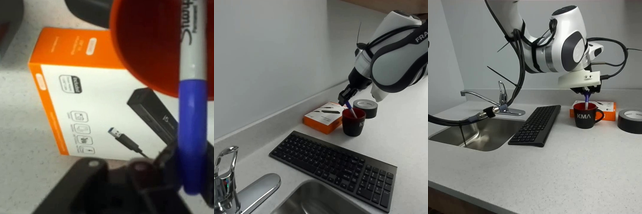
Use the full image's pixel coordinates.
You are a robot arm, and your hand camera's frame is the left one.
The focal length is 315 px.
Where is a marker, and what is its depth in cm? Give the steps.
Position in the image: (192, 115)
Opposite edges: (179, 75), (206, 75)
Size in the image = 206 − 179 = 27 px
Physical size ≈ 1.3 cm
Distance = focal length × physical size / size in the image = 315 × 1.3 / 27 = 15.2 cm
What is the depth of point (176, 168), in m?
0.144
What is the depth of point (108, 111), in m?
0.255
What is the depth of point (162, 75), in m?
0.171
